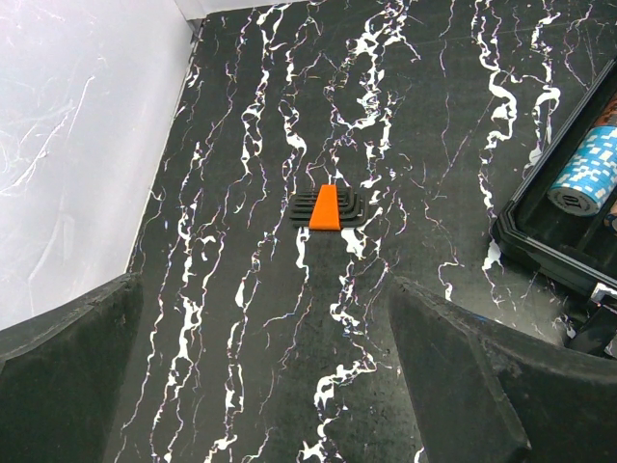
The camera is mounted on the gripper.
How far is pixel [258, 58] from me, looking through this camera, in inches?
21.9
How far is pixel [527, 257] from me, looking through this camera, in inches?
14.1
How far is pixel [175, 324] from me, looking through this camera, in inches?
16.9
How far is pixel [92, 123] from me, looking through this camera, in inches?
18.0
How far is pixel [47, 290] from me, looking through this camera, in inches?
16.0
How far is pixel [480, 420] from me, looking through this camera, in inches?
3.5
